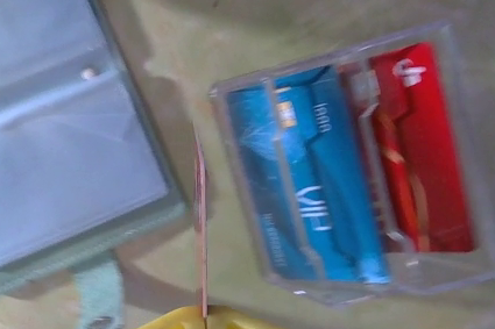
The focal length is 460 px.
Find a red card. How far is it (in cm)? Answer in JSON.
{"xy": [412, 133], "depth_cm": 17.9}
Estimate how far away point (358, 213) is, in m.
0.19
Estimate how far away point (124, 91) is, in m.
0.21
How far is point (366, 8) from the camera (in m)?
0.23
